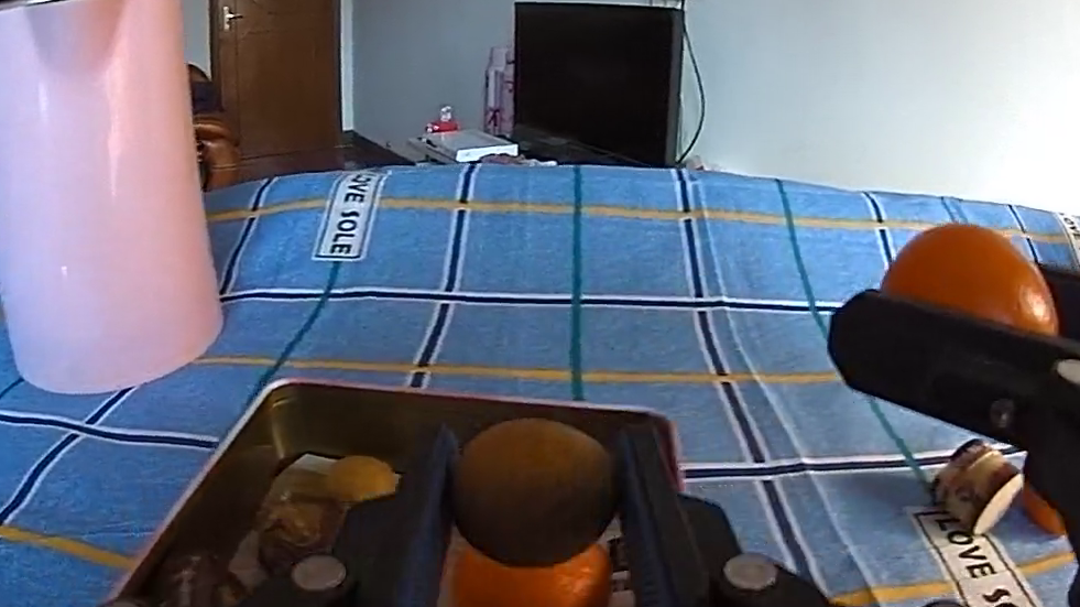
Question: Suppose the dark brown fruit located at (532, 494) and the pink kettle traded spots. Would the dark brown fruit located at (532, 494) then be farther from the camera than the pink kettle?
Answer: yes

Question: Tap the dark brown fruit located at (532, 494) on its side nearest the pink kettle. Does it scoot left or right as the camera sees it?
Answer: right

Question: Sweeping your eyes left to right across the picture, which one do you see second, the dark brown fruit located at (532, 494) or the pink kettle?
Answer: the dark brown fruit

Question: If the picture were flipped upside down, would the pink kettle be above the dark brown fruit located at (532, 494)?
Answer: no

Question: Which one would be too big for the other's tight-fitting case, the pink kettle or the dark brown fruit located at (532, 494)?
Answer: the pink kettle

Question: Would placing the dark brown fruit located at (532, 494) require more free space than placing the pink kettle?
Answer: no

